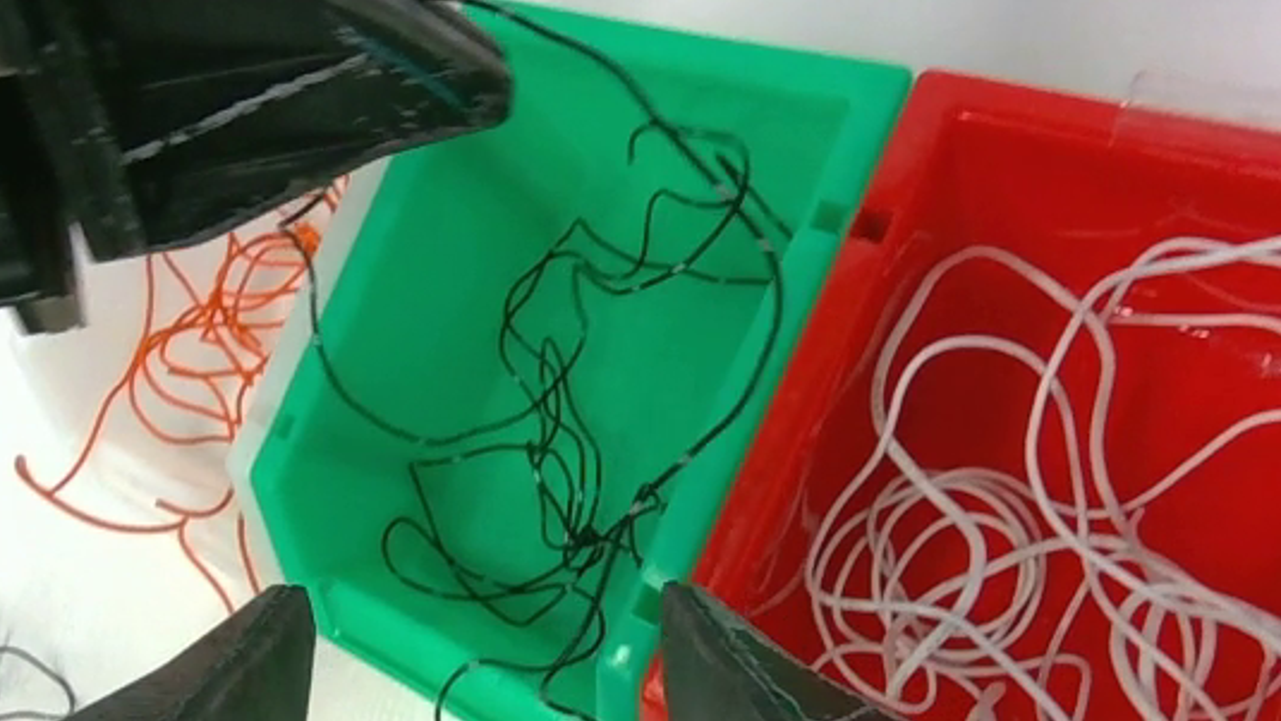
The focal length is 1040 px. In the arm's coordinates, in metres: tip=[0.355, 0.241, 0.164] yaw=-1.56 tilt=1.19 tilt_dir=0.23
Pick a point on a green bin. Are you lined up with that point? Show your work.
Green bin: pixel (822, 123)
Spot straight below the gripper: (752, 669)
Gap right in the image ≈ 0.041 m
Gap up in the image ≈ 0.114 m
Image right, in the arm's axes = (cos(yaw), sin(yaw)) = (cos(-1.56), sin(-1.56)) = (0.011, -1.000)
Image up, in the arm's axes = (-sin(yaw), cos(yaw)) = (1.000, 0.011)
Move = gap right × image right + gap up × image up = 0.041 × (0.011, -1.000) + 0.114 × (1.000, 0.011) = (0.114, -0.040) m
Goal = tip + move = (0.355, 0.241) + (0.114, -0.040) = (0.469, 0.201) m
Distance to move = √(0.114² + (-0.040)²) = 0.121 m
Lined up (within 0.02 m)? 0.121 ≥ 0.02, so no
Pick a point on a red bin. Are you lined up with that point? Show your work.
Red bin: pixel (1014, 147)
Spot straight below the gripper: (752, 669)
Gap right in the image ≈ 0.078 m
Gap up in the image ≈ 0.094 m
Image right, in the arm's axes = (cos(yaw), sin(yaw)) = (cos(-1.56), sin(-1.56)) = (0.011, -1.000)
Image up, in the arm's axes = (-sin(yaw), cos(yaw)) = (1.000, 0.011)
Move = gap right × image right + gap up × image up = 0.078 × (0.011, -1.000) + 0.094 × (1.000, 0.011) = (0.095, -0.077) m
Goal = tip + move = (0.355, 0.241) + (0.095, -0.077) = (0.450, 0.164) m
Distance to move = √(0.095² + (-0.077)²) = 0.122 m
Lined up (within 0.02 m)? 0.122 ≥ 0.02, so no
